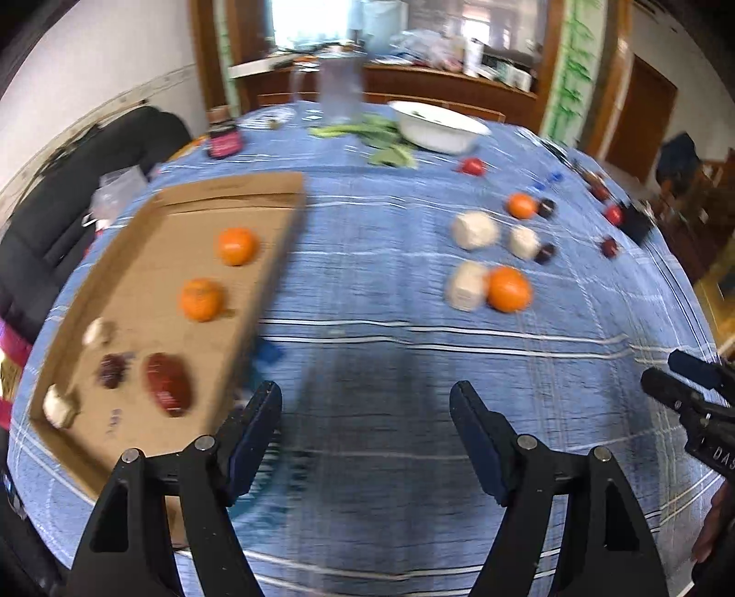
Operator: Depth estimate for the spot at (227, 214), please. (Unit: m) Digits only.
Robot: 0.268
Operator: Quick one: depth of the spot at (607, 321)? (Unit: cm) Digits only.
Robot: 19.1
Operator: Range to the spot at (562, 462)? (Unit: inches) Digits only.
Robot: 2.4
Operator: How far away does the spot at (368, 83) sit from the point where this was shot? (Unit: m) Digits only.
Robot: 0.739
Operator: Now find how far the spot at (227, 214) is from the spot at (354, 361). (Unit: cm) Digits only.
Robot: 21.9
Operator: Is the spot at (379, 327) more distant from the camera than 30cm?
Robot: no
